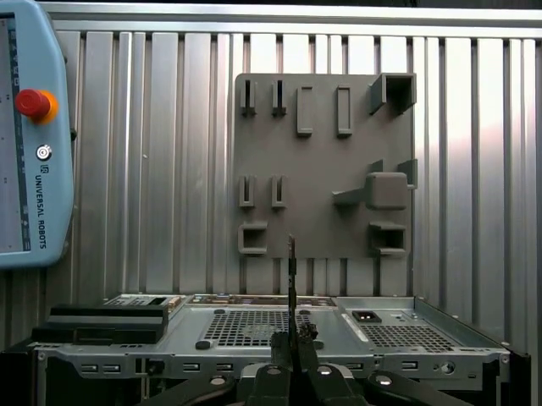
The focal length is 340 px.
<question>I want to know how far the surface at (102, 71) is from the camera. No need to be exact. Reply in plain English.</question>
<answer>Along the camera's viewing axis, the surface at (102, 71) is 40 centimeters out.</answer>
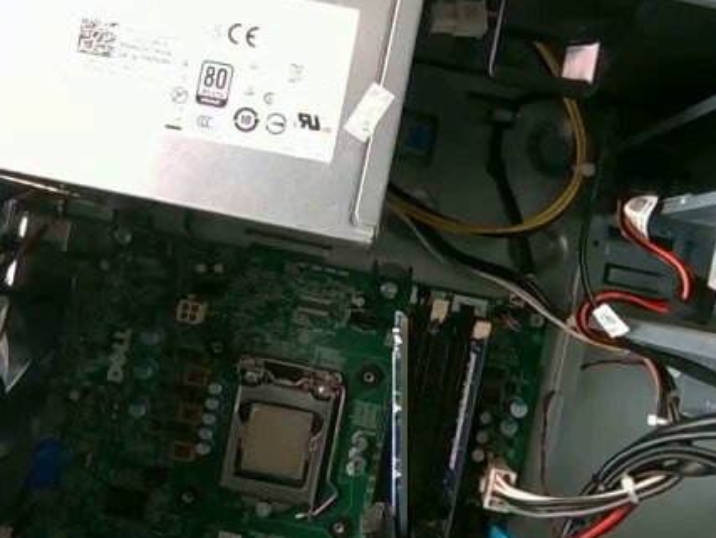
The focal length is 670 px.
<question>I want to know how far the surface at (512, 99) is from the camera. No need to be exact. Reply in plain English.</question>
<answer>Along the camera's viewing axis, the surface at (512, 99) is 33 centimeters out.</answer>
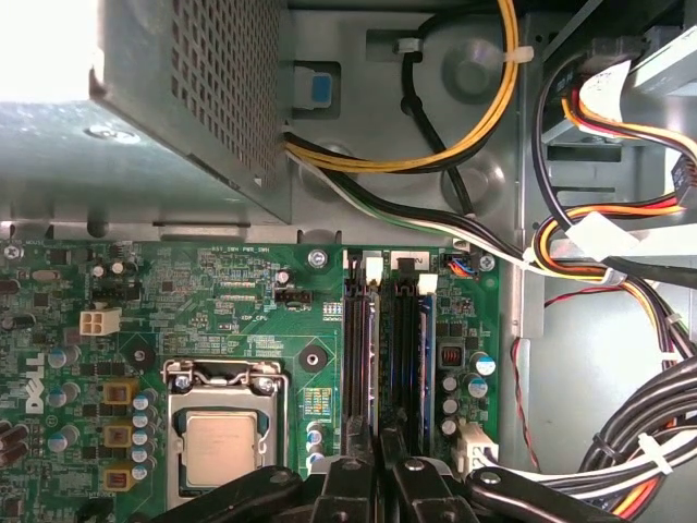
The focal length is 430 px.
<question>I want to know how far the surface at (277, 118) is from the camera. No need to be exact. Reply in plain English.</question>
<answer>Along the camera's viewing axis, the surface at (277, 118) is 16 centimeters out.</answer>
